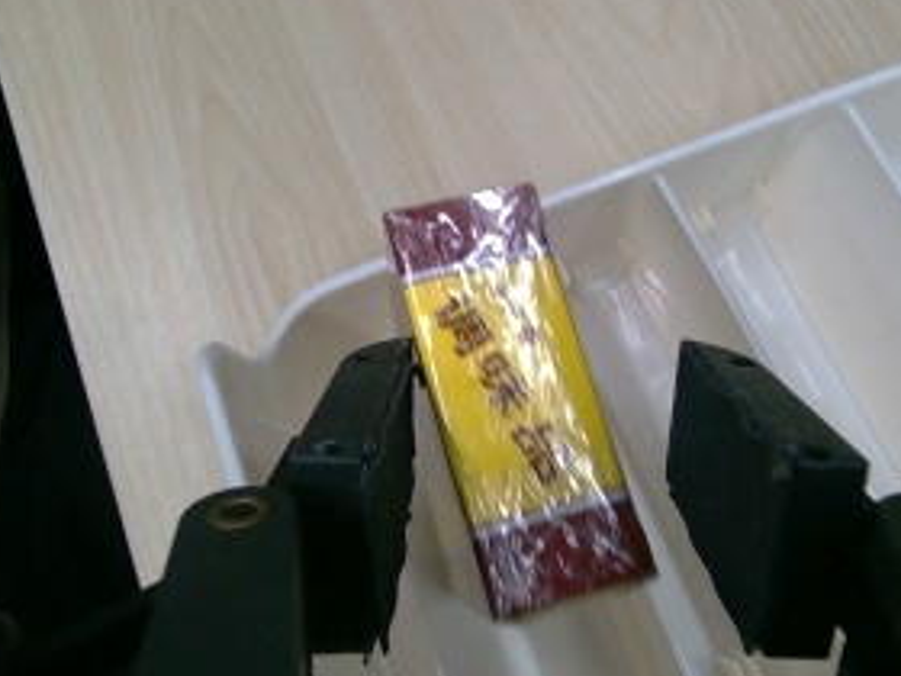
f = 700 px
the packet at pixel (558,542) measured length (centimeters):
6.7
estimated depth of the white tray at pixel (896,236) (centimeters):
21.6
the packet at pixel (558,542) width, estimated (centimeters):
2.2
